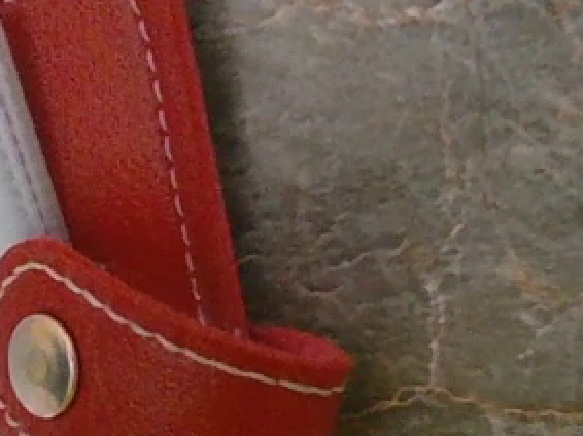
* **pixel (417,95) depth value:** 3.0in
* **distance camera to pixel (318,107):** 3.2in
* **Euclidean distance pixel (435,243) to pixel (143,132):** 1.2in
